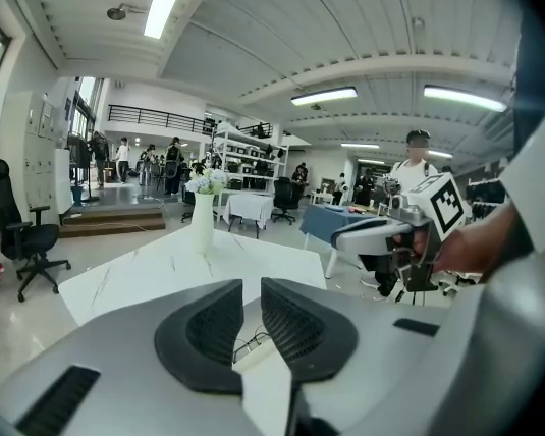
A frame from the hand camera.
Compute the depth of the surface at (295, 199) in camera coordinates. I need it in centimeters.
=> Approx. 431.1 cm.
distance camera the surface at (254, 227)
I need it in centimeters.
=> Approx. 310.2 cm.
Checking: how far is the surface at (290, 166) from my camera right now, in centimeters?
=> Approx. 517.3 cm.
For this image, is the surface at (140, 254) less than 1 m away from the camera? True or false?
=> True.
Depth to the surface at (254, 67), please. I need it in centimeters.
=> Approx. 190.7 cm.
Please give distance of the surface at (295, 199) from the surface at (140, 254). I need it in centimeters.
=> Approx. 409.2 cm.
